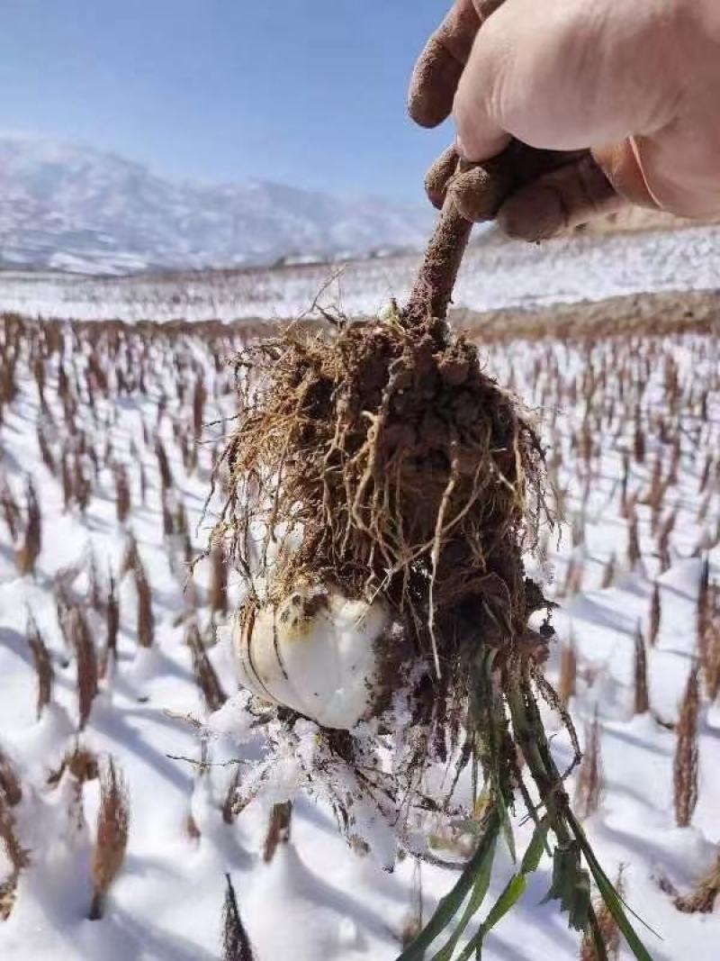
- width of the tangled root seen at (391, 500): 12.2 cm.
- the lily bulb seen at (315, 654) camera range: 45.5 cm.
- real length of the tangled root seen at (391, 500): 17.4 cm.
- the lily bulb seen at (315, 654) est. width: 5.4 cm.
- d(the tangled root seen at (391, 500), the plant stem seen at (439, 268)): 8.8 cm.
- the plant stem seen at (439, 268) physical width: 1.3 cm.
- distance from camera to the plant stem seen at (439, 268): 45.0 cm.
